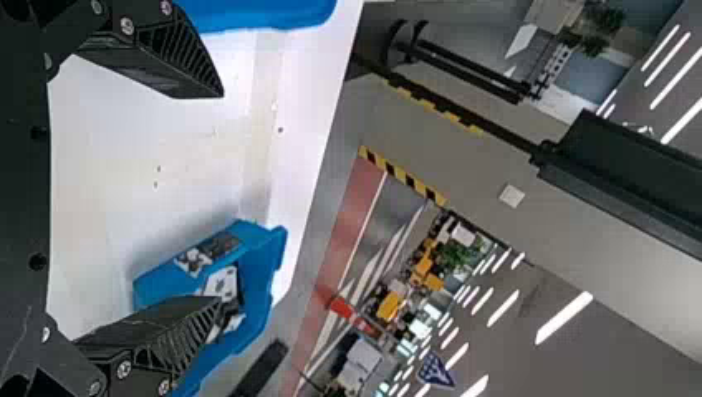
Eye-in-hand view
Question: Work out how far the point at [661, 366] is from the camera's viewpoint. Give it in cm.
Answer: Seen from the camera, the point at [661, 366] lies at a depth of 275.3 cm.

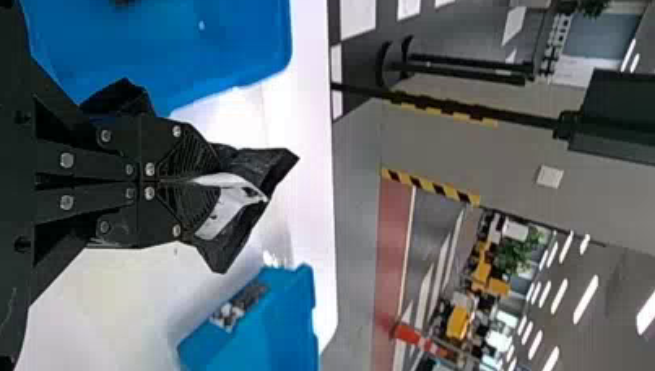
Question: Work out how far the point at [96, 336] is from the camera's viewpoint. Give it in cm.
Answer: Seen from the camera, the point at [96, 336] lies at a depth of 37.2 cm.

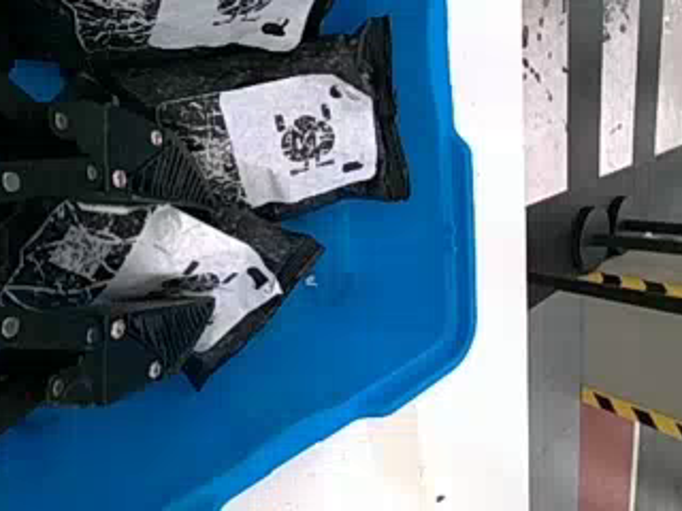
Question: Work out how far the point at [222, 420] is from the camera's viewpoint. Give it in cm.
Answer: Seen from the camera, the point at [222, 420] lies at a depth of 20.2 cm.

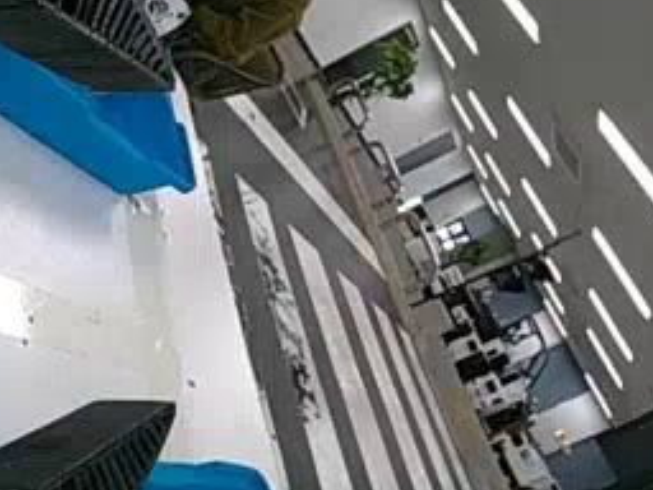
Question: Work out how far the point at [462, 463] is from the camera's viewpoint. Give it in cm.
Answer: Seen from the camera, the point at [462, 463] lies at a depth of 631.8 cm.

